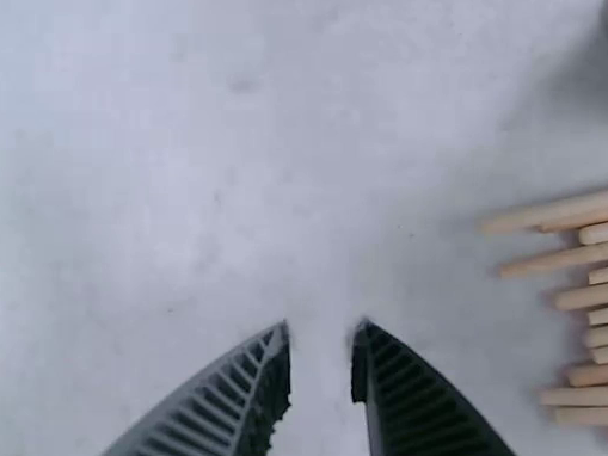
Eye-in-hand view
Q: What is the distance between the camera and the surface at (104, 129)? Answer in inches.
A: It's about 6.9 inches away.
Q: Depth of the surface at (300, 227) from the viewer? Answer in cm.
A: Depth: 16.1 centimeters.
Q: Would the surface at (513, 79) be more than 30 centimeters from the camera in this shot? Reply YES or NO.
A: NO
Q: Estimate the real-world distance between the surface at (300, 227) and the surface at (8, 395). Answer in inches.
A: That's roughly 4.2 inches.
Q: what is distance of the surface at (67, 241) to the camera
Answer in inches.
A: Depth: 6.8 inches.
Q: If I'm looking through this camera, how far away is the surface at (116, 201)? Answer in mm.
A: That's 171 millimeters.
